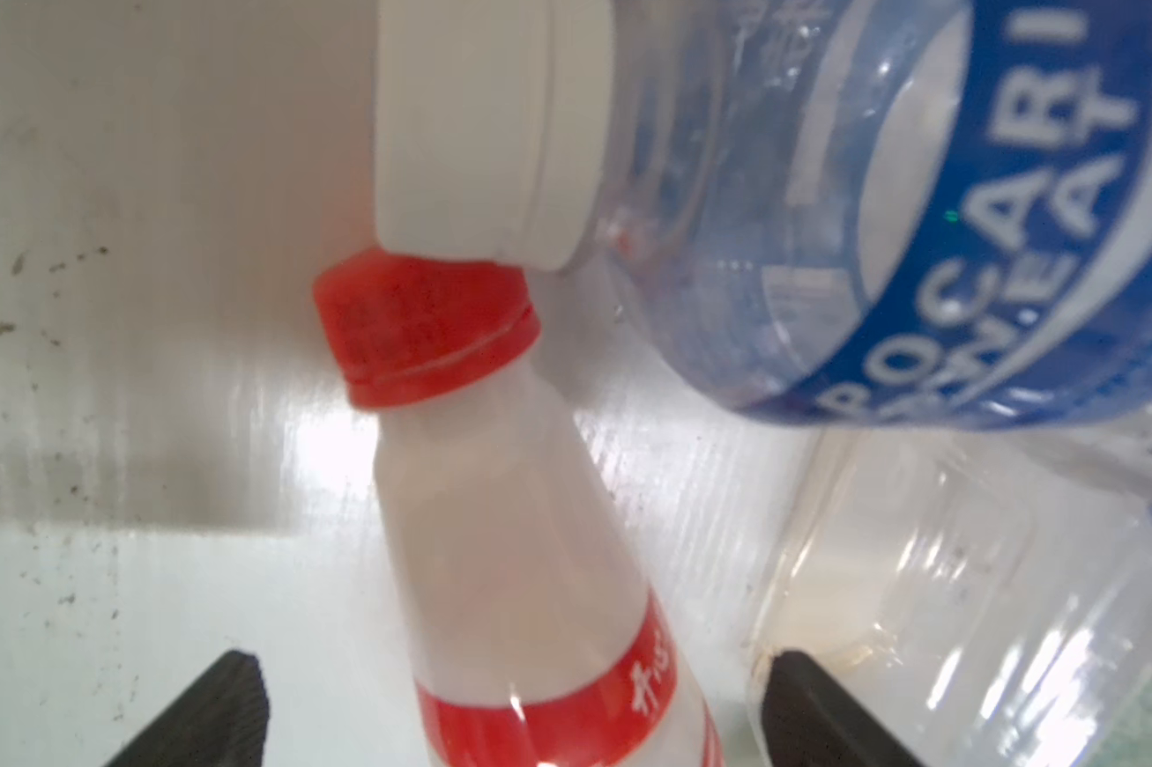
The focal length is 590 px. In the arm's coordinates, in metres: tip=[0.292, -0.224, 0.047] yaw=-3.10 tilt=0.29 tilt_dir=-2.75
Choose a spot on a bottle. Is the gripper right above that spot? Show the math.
Bottle: pixel (562, 709)
Spot straight below the gripper: (517, 683)
Error right in the image ≈ 0.004 m
Error up in the image ≈ 0.006 m (measured parallel to the ground, though from here the point appears below the landing spot)
Image right, in the arm's axes = (cos(yaw), sin(yaw)) = (cos(-3.10), sin(-3.10)) = (-0.999, -0.042)
Image up, in the arm's axes = (-sin(yaw), cos(yaw)) = (0.042, -0.999)
Move = error right * image right + error up * image up = 0.004 * (-0.999, -0.042) + 0.006 * (0.042, -0.999) = (-0.004, -0.006) m
Goal = tip + move = (0.292, -0.224) + (-0.004, -0.006) = (0.288, -0.230) m
Length of the move = sqrt((-0.004)^2 + (-0.006)^2) = 0.007 m
Lined up (within 0.02 m)? 0.007 < 0.02, so yes
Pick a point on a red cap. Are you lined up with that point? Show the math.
Red cap: pixel (427, 323)
Spot straight below the gripper: (517, 683)
Error right in the image ≈ -0.011 m
Error up in the image ≈ 0.056 m
Image right, in the arm's axes = (cos(yaw), sin(yaw)) = (cos(-3.10), sin(-3.10)) = (-0.999, -0.042)
Image up, in the arm's axes = (-sin(yaw), cos(yaw)) = (0.042, -0.999)
Move = error right * image right + error up * image up = -0.011 * (-0.999, -0.042) + 0.056 * (0.042, -0.999) = (0.013, -0.055) m
Goal = tip + move = (0.292, -0.224) + (0.013, -0.055) = (0.305, -0.279) m
Length of the move = sqrt(0.013^2 + (-0.055)^2) = 0.057 m
Lined up (within 0.02 m)? 0.057 >= 0.02, so no
